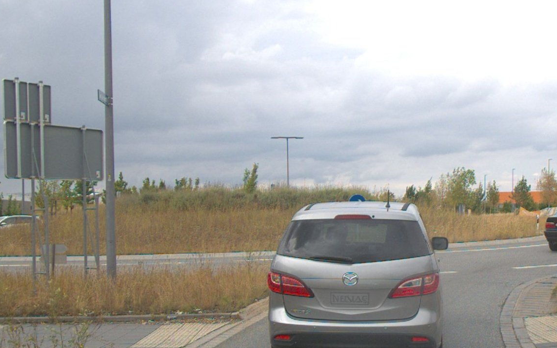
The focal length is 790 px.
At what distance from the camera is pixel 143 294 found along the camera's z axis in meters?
11.9

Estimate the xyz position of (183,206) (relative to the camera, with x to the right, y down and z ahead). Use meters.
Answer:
(-3.67, 1.21, 31.07)

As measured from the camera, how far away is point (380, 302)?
7.06 meters

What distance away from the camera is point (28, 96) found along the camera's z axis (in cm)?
1361

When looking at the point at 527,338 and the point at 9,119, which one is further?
the point at 9,119

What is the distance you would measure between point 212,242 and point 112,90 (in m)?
12.7

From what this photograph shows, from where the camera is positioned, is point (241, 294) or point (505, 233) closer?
point (241, 294)

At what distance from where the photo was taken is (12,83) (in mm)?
13411

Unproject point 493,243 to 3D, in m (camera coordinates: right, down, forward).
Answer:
(7.17, 2.20, 25.73)

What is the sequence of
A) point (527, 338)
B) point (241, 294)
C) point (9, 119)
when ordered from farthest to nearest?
point (9, 119)
point (241, 294)
point (527, 338)

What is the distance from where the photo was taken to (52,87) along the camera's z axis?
14.0 m

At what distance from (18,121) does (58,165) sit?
3.35ft

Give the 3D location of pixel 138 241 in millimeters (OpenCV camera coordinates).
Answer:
(-4113, 1911, 23631)

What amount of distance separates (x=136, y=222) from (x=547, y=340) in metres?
21.4

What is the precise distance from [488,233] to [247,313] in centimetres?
1911

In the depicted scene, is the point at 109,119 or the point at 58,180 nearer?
the point at 109,119

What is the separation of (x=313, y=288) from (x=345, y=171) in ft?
58.5

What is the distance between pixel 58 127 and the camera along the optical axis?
14043 millimetres

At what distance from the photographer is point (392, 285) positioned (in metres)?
7.04

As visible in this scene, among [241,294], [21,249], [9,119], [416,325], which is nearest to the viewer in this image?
[416,325]

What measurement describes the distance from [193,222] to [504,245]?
35.6ft

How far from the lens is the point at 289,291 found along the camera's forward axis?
7248mm

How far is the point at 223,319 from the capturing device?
426 inches
